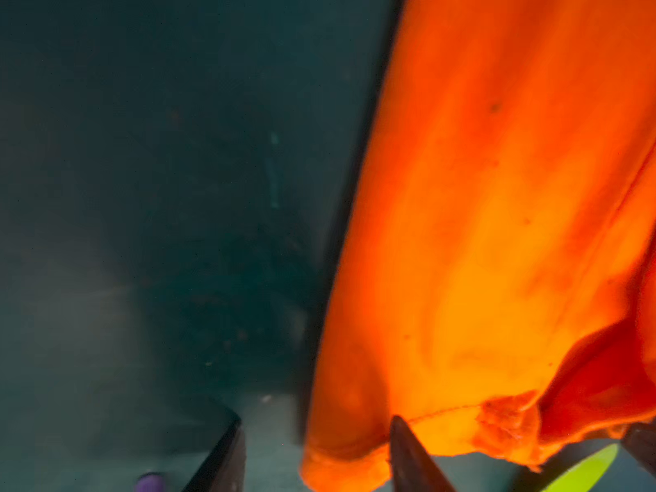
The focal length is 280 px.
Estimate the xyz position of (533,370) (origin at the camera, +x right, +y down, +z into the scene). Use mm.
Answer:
(90, 51, 122)

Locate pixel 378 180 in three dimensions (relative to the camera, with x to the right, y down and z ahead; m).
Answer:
(0.013, -0.016, 0.074)

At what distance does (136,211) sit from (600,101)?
128mm

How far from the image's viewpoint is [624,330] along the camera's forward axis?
13.2 cm

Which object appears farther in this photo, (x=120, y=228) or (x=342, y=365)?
(x=342, y=365)

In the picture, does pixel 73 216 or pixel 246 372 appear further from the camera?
pixel 246 372

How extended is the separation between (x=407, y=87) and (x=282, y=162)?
0.112 feet

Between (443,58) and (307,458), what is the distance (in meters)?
0.12

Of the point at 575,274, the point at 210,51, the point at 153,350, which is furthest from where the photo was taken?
the point at 575,274

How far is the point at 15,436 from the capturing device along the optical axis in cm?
7.4

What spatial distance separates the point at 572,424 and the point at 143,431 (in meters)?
0.19

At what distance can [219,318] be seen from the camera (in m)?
0.08

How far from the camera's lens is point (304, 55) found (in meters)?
0.06

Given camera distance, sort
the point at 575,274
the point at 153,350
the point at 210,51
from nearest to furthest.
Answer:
the point at 210,51
the point at 153,350
the point at 575,274

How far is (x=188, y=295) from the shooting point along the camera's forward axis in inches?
2.86

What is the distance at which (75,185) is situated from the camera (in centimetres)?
5.7

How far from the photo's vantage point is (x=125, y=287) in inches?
2.65

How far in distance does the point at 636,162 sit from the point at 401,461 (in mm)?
117

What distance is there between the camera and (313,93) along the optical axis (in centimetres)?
6.3

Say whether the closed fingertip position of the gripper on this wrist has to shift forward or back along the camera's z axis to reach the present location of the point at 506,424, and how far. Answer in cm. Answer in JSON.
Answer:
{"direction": "forward", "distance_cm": 3.3}

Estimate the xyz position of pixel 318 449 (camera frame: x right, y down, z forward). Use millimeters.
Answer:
(-3, 68, 97)

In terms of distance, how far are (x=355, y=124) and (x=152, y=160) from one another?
0.153ft

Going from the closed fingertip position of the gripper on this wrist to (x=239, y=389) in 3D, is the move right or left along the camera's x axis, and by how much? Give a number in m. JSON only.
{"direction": "left", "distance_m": 0.026}

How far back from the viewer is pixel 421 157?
0.242 ft

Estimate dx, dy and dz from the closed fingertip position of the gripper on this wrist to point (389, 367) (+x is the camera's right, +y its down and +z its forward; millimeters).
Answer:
(25, -13, 2)

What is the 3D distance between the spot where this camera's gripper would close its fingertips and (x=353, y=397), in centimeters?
1.3

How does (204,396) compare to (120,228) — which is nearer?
(120,228)
